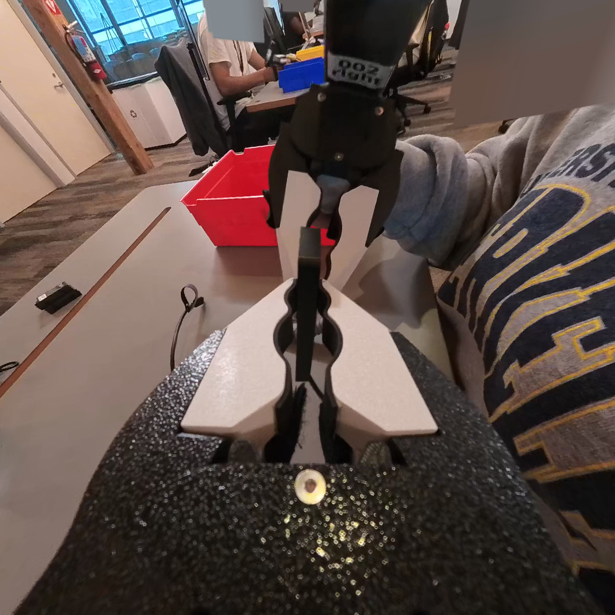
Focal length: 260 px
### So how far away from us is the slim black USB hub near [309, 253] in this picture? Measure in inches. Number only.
4.5

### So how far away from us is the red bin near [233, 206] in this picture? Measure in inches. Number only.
16.1

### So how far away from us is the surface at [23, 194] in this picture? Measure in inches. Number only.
123.5

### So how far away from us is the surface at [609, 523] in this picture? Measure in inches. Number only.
4.9

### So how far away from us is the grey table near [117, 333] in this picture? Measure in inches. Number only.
15.6

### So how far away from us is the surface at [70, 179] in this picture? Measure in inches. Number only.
141.0

